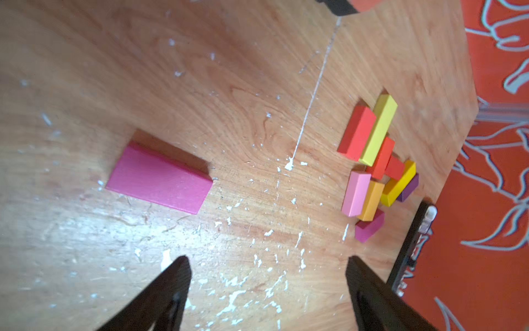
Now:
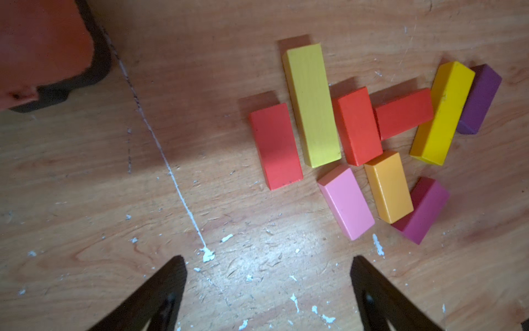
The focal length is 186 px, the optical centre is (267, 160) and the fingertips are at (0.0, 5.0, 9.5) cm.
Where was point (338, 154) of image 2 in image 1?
[371, 163]
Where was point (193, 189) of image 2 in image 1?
[313, 117]
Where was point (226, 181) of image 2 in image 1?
[326, 129]
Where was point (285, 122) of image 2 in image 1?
[368, 128]
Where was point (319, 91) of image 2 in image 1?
[384, 126]
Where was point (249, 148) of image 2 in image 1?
[344, 123]
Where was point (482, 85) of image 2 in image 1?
[414, 181]
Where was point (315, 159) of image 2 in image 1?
[365, 157]
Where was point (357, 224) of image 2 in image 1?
[355, 208]
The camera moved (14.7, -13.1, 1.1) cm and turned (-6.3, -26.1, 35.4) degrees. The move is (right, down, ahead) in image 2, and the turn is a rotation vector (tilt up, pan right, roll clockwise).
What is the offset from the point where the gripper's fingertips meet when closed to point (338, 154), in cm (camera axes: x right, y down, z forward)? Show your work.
In image 1: (371, 163)
Lens distortion: small
With the camera's turn undone = (371, 163) rotated by (6.3, 26.1, -35.4) degrees = (494, 11)
Disparity in x = 494 - 338 = 156 px
Pixels from centre = 494 - 267 = 227 px
Depth = (focal length × move right - pixels from centre × move ahead) / disparity = (186 × 14.7 - 227 × 1.1) / 156 = (2734.2 - 249.7) / 156 = 2484.5 / 156 = 15.9 cm
Right of the camera = (x - centre x) × depth / focal length = (338 - 267) × 15.9 / 186 = 6.1 cm
Down from the camera = (y - centre y) × depth / focal length = (154 - 160) × 15.9 / 186 = -0.5 cm
From the fingertips = (right, down, depth) - fingertips = (6.1, -0.5, 15.9) - (0.0, 5.0, 9.5) = (6.1, -5.5, 6.4) cm
Between the fingers? no
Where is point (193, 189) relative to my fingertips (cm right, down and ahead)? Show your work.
In image 1: (313, 117)
Lens distortion: small
With the camera's turn undone = (313, 117) rotated by (6.3, 26.1, -35.4) degrees = (366, 30)
Disparity in x = 366 - 193 = 173 px
Pixels from centre = 366 - 267 = 99 px
Depth = (focal length × move right - pixels from centre × move ahead) / disparity = (186 × 14.7 - 99 × 1.1) / 173 = (2734.2 - 108.9) / 173 = 2625.3 / 173 = 15.2 cm
Right of the camera ≈ -6.0 cm
Down from the camera ≈ 2.2 cm
From the fingertips = (right, down, depth) - fingertips = (-6.0, 2.2, 15.2) - (0.0, 5.0, 9.5) = (-6.0, -2.8, 5.7) cm
Between the fingers? no
